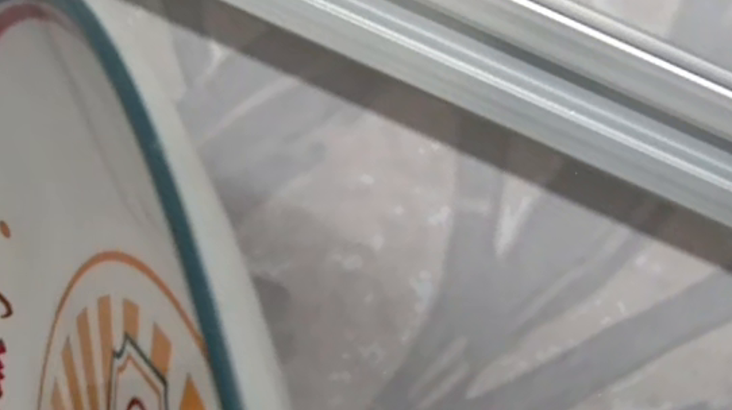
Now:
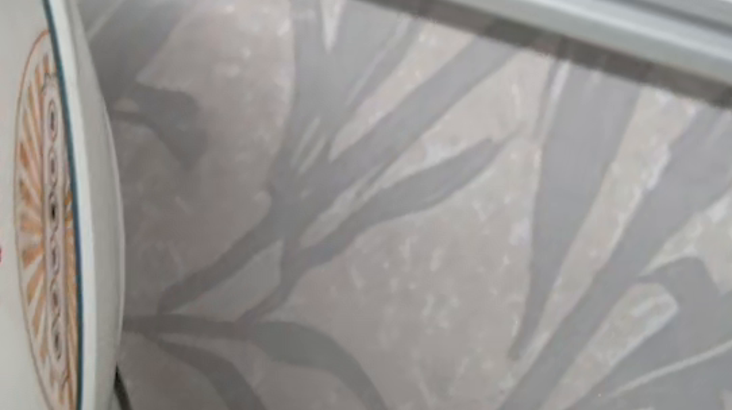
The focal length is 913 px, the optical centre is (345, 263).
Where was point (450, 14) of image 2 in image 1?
[691, 234]
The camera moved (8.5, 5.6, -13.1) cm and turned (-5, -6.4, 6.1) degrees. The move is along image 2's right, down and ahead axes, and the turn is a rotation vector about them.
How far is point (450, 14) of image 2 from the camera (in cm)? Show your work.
In image 1: (691, 234)
Lens distortion: small, but non-square pixels can throw off triangulation
Estimated depth ≈ 38.9 cm
